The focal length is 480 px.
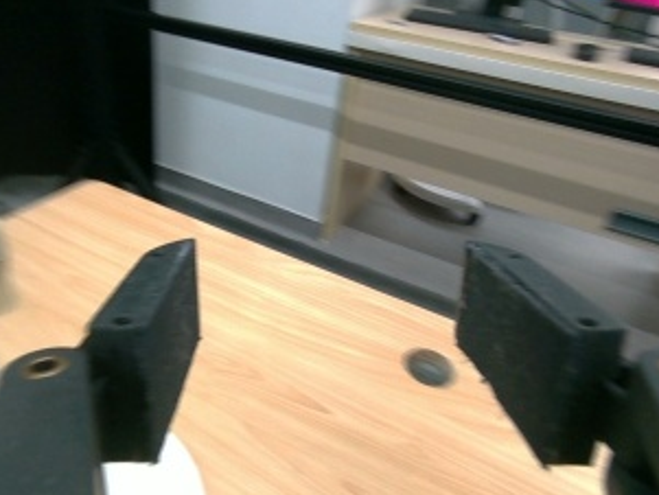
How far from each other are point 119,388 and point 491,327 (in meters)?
0.066

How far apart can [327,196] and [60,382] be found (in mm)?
1659

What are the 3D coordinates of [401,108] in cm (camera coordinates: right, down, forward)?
(21.5, -42.1, 145.6)

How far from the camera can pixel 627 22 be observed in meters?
1.592

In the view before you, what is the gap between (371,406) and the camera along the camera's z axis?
435 millimetres

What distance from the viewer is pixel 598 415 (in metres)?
0.075

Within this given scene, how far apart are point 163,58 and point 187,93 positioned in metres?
0.151

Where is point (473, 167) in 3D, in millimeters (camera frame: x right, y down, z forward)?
(427, -239, 1457)

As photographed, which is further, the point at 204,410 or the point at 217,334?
the point at 217,334

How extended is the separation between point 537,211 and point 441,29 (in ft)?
2.003

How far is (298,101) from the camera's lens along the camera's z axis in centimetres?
156.3

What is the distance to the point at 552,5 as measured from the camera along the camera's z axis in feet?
4.845

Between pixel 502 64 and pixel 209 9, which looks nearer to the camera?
pixel 502 64

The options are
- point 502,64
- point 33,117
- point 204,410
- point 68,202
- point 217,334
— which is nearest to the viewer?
point 204,410

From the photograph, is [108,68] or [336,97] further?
[336,97]

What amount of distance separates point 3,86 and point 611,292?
2.130 m

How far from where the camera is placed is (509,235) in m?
2.034

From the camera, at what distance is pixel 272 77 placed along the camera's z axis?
5.113 feet

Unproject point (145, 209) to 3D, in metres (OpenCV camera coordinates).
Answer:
(-0.261, -0.055, 0.655)

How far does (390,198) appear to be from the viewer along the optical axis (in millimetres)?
2162

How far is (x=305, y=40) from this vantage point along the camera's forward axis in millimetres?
1442

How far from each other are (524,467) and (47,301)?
0.479m

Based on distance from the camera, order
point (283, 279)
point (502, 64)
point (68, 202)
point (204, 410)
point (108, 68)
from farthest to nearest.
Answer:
1. point (108, 68)
2. point (502, 64)
3. point (68, 202)
4. point (283, 279)
5. point (204, 410)
